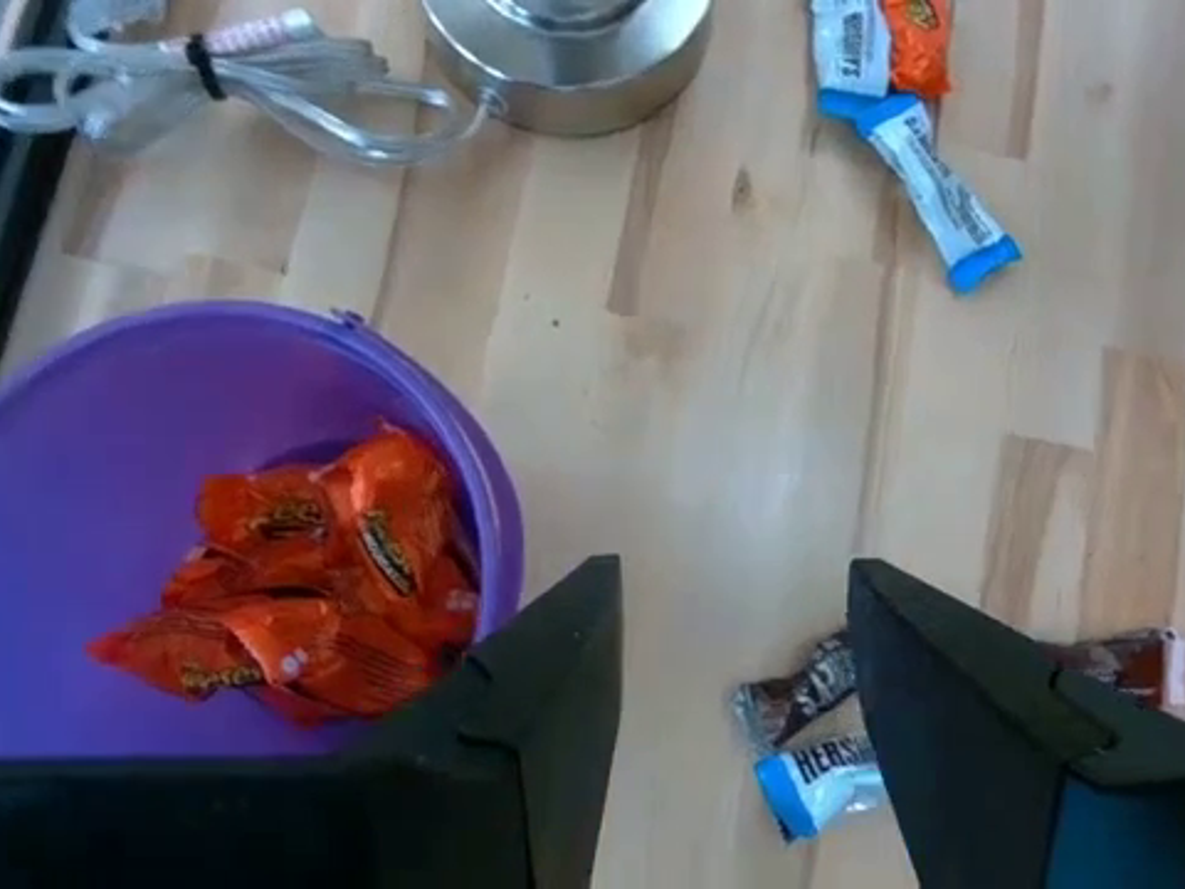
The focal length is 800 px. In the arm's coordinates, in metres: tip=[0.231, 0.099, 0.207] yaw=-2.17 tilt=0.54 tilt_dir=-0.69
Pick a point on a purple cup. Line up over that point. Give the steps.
Purple cup: at (141, 470)
Going straight down, the gripper lands at: (664, 598)
Offset right in the image ~ -0.172 m
Offset up in the image ~ 0.040 m
Image right, in the arm's axes = (cos(yaw), sin(yaw)) = (cos(-2.17), sin(-2.17)) = (-0.564, -0.826)
Image up, in the arm's axes = (-sin(yaw), cos(yaw)) = (0.826, -0.564)
Move = offset right * image right + offset up * image up = -0.172 * (-0.564, -0.826) + 0.040 * (0.826, -0.564) = (0.130, 0.120) m
New position = tip + move = (0.231, 0.099) + (0.130, 0.120) = (0.361, 0.219) m
Length of the move = sqrt(0.130**2 + 0.120**2) = 0.177 m
Lined up to begin with (within 0.02 m)? 0.177 >= 0.02, so no
